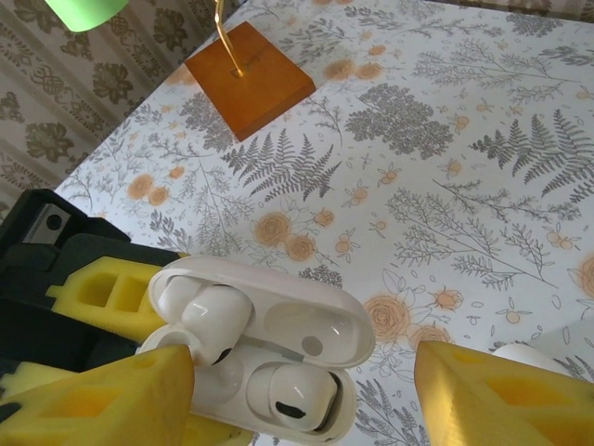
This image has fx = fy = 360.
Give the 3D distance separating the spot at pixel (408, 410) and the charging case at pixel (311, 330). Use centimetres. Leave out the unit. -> 21.5
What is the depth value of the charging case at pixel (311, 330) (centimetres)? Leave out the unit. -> 10.3
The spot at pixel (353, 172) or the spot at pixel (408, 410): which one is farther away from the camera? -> spot at pixel (353, 172)
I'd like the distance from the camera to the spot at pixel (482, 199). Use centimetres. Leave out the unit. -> 33.1
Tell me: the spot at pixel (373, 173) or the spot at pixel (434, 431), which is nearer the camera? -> spot at pixel (434, 431)
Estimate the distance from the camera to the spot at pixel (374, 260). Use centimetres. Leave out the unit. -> 33.5
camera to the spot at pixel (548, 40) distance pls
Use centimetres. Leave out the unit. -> 39.5
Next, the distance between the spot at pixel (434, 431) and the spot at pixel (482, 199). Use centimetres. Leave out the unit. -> 29.2
